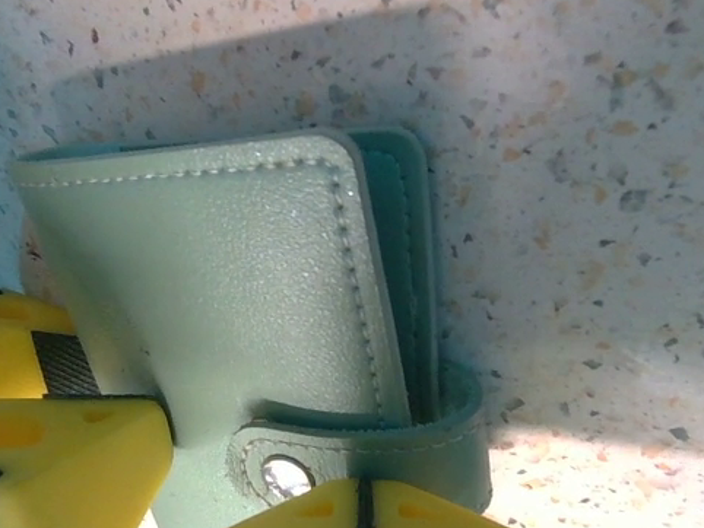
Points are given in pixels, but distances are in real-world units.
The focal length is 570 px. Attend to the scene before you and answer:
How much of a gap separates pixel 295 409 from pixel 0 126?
8.8cm

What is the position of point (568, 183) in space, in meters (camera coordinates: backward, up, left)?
(-0.081, 0.011, -0.031)

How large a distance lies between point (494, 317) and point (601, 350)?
17 millimetres

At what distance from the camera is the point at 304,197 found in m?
0.078

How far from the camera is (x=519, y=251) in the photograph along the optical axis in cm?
8.8

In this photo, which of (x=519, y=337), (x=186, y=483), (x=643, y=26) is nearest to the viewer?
(x=643, y=26)

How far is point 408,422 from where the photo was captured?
3.50 inches

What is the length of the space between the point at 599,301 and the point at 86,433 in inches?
3.29

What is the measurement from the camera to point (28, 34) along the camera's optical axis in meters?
0.109

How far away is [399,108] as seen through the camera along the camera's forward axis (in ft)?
0.283

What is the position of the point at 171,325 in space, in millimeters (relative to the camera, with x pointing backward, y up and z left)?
(-100, -11, 31)

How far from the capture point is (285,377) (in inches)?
3.62

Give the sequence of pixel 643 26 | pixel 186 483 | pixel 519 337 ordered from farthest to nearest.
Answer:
1. pixel 186 483
2. pixel 519 337
3. pixel 643 26

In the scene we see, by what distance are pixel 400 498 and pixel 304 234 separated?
4.0 centimetres

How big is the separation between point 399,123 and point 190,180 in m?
0.032

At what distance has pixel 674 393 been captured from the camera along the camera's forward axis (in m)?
0.086

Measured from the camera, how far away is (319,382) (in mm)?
89

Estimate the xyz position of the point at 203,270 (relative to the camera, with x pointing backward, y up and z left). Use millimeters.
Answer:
(-90, -1, 23)

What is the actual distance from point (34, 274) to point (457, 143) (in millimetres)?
108

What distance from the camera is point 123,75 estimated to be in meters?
0.104

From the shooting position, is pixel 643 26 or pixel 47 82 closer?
pixel 643 26

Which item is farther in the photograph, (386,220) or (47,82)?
(47,82)
